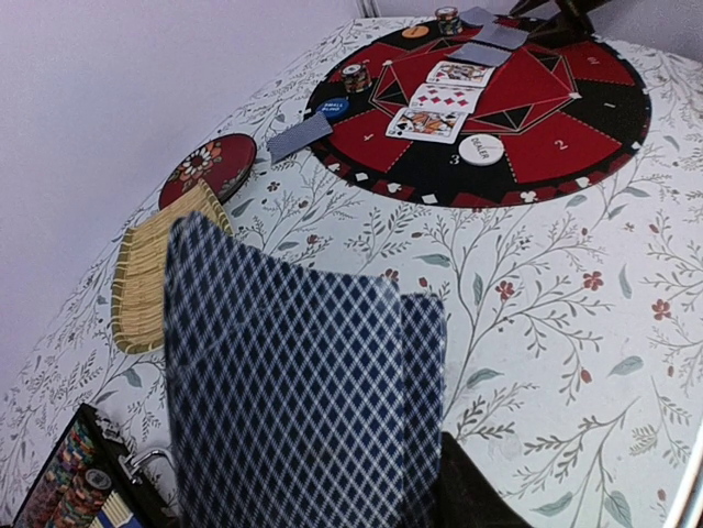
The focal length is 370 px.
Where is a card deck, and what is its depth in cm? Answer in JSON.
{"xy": [413, 123], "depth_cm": 40.9}
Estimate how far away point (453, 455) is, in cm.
7.6
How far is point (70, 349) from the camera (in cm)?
39.4
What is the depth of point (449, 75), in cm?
45.3
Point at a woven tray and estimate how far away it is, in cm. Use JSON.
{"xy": [137, 285], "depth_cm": 38.2}
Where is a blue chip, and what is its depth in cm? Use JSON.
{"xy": [333, 109], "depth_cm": 48.2}
